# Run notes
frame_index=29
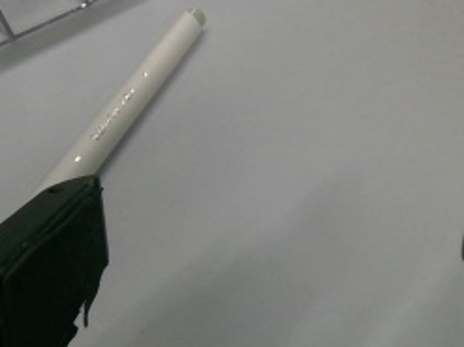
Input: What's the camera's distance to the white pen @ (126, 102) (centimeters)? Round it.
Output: 17 cm
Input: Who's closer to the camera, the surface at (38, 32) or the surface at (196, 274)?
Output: the surface at (196, 274)
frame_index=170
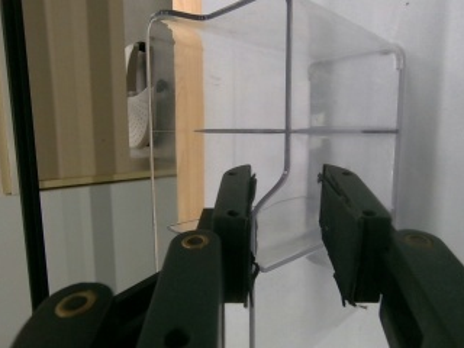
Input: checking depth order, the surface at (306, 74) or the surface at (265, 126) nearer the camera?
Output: the surface at (306, 74)
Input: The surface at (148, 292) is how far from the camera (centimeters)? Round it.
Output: 7 cm
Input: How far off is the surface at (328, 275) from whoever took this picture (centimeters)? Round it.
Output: 19 cm
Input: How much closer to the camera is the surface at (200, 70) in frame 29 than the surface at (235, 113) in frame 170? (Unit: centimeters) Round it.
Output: 7 cm
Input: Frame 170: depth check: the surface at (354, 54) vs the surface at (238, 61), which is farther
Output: the surface at (238, 61)
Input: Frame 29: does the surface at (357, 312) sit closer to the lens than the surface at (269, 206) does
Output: yes
